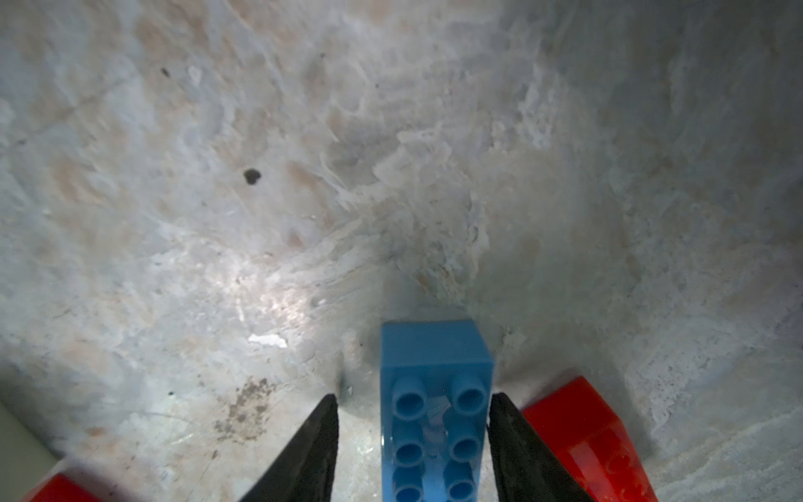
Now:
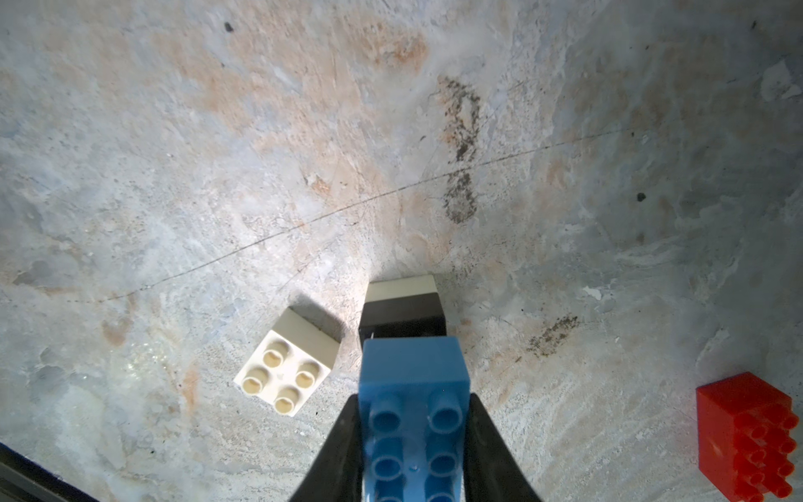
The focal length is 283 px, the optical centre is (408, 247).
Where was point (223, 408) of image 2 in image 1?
out of view
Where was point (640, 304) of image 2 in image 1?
[355, 336]
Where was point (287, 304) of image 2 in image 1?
out of view
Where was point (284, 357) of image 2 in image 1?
out of view
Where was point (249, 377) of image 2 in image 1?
out of view
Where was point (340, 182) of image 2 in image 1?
out of view
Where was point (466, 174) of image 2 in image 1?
out of view
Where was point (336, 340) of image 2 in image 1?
out of view
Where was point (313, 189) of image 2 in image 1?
out of view
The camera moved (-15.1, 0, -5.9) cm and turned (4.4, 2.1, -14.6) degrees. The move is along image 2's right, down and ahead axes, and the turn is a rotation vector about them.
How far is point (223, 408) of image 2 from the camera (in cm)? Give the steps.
Same point in image 1: out of view, so can't triangulate
Depth ≈ 15.1 cm
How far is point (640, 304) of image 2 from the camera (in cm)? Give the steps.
Same point in image 1: (355, 336)
Lens distortion: small
Corrected for the turn = (355, 336) rotated by (-4.4, -2.1, 14.6) degrees = (318, 343)
Shift in x = 318 − 640 = -322 px
Pixels from centre = 318 − 408 = -90 px
Depth = (focal length × move right − pixels from centre × move ahead) / shift = (283 × (-15.1) − (-90) × (-5.9)) / (-322) = (-4273.3 − 531) / (-322) = -4804.3 / (-322) = 14.9 cm
